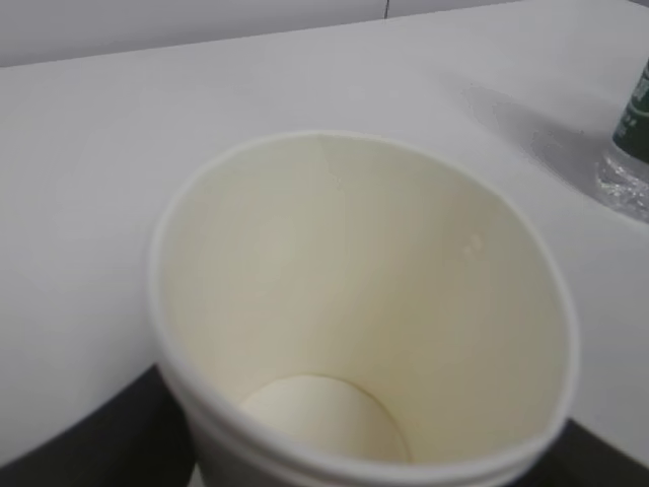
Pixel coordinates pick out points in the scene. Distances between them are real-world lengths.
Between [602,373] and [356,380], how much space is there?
3.43 inches

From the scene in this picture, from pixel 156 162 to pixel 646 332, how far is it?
0.220 metres

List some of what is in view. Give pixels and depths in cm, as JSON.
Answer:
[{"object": "cup", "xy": [355, 294], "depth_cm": 13.2}, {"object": "bottle", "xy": [634, 142], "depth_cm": 25.3}]

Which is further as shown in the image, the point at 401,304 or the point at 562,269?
the point at 562,269

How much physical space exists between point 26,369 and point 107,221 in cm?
7.1

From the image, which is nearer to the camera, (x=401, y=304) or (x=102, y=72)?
(x=401, y=304)

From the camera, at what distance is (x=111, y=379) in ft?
0.488

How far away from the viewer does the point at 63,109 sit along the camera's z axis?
0.273 metres

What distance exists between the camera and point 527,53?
438 millimetres

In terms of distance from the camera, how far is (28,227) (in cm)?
19.7

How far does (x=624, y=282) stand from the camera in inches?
8.25

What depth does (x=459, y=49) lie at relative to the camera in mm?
428

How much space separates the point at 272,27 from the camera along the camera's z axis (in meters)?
0.422

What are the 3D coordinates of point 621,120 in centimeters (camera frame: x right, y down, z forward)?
(15.5, -5.6, 26.4)

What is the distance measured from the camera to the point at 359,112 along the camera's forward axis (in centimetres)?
31.1

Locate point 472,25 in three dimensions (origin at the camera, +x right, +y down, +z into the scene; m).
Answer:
(0.143, -0.195, 0.488)

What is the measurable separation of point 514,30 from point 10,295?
480 mm

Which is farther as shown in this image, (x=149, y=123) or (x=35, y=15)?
(x=35, y=15)
